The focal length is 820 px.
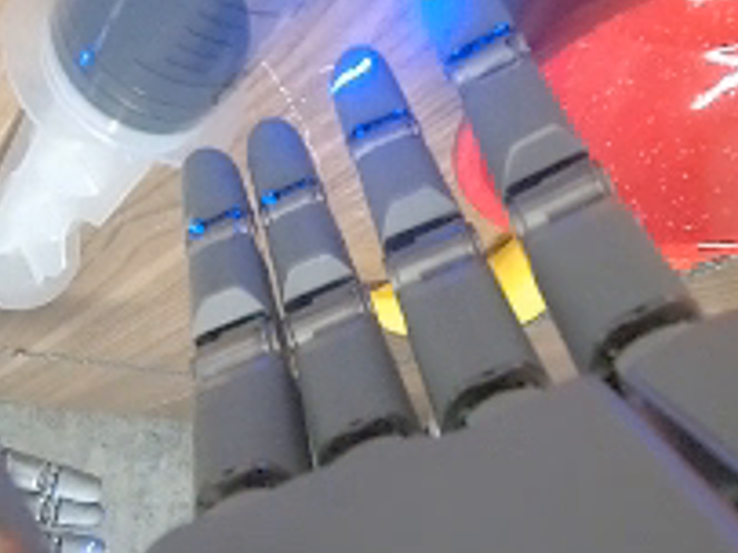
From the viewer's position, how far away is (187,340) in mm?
596

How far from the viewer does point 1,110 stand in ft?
0.957

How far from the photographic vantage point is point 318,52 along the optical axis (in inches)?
10.19

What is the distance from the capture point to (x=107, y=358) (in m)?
0.646

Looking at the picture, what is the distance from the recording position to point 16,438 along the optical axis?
32.36 inches

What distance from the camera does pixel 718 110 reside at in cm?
25.9

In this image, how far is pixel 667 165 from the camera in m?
0.265

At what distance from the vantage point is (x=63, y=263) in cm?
30.9
